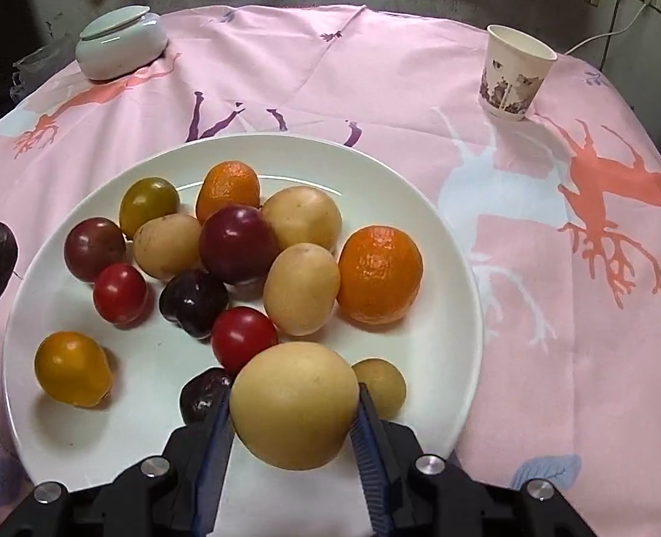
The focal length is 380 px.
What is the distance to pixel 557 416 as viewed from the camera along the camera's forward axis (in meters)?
0.162

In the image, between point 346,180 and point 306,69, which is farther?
point 306,69

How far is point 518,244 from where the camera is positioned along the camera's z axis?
228mm

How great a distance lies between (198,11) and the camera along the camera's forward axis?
1.815ft

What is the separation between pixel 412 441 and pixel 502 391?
109 mm

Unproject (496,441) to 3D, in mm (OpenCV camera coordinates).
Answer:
(83, 82, 157)

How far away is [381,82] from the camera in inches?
14.12

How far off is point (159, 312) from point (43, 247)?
0.307 feet

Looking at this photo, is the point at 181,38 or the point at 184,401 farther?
the point at 181,38

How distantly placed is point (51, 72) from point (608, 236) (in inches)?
50.30

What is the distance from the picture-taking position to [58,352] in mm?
138

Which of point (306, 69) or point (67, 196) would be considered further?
point (306, 69)

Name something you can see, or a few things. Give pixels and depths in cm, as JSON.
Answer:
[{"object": "yellow fruit", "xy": [293, 405], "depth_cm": 9.1}, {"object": "pink-clothed desk", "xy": [576, 329], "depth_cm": 19.3}]

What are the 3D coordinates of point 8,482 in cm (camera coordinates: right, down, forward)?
(-18.2, 11.9, 12.9)

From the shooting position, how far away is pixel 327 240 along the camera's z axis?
0.198 meters

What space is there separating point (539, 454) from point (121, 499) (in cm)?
18.0

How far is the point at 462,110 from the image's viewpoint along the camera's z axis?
0.329 m

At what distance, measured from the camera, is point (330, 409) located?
93 mm
